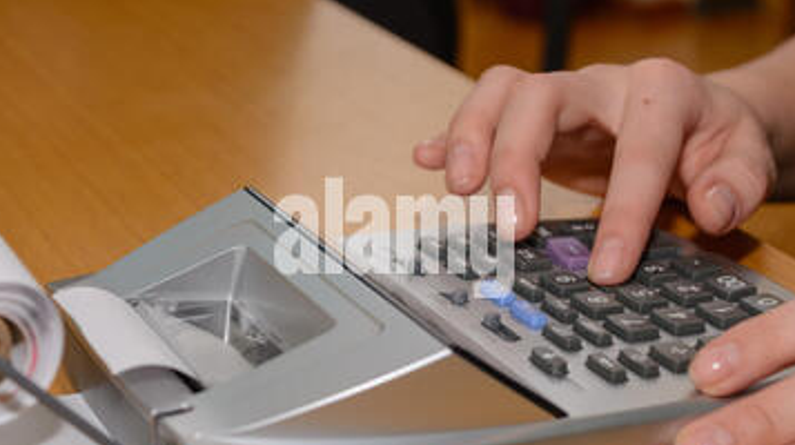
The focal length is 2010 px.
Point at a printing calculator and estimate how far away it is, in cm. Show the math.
Pixel: (399, 383)
Edge pixels: (85, 397), (787, 297)
Size in the image = sqrt((787 - 85)^2 + (397 - 297)^2) = 709 px
Actual size ≈ 26.0 cm
Distance from the camera = focal length * actual size / size in the image = 2010 * 26.0 / 709 = 73.7 cm
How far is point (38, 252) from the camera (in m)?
0.948
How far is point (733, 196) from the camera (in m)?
0.917
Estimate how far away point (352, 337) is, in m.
0.733
